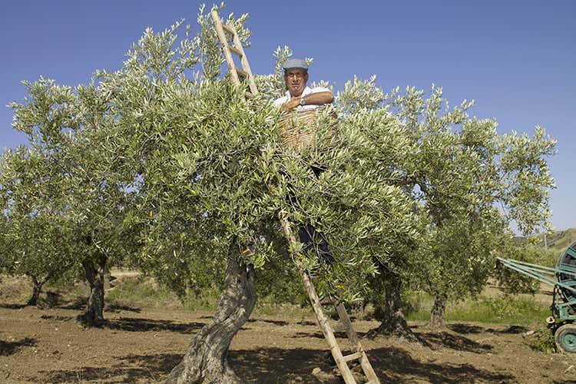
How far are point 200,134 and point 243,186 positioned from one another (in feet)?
4.60

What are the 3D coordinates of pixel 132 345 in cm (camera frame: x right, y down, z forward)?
(-736, 725, 2120)

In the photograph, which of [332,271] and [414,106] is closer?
[332,271]

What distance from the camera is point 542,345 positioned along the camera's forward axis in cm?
2312

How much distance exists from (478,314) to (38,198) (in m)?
35.1

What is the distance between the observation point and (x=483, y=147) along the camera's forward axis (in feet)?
62.7

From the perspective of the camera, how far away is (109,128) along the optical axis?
45.0 feet

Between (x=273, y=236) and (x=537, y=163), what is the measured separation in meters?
12.8

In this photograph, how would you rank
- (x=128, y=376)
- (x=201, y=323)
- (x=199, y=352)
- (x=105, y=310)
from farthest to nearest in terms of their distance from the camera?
(x=105, y=310) > (x=201, y=323) > (x=128, y=376) > (x=199, y=352)

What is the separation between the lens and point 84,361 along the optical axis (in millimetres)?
16781

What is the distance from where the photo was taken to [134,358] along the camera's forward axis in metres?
17.6

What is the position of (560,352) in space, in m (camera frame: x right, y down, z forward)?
(12.93, 7.64, 21.30)

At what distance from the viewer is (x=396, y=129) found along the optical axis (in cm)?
1102

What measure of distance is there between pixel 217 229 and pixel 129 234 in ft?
32.3

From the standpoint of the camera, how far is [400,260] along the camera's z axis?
64.6 ft

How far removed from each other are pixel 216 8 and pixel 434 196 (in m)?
9.33

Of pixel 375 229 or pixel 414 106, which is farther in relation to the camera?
pixel 414 106

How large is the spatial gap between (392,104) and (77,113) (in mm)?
12127

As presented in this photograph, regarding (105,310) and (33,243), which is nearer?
(33,243)

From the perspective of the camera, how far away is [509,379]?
16.0 m

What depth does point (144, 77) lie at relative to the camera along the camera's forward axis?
11617 millimetres

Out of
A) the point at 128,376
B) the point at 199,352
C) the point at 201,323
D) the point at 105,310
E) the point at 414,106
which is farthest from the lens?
the point at 105,310

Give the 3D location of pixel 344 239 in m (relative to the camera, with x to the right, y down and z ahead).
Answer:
(1.18, 0.99, 9.38)
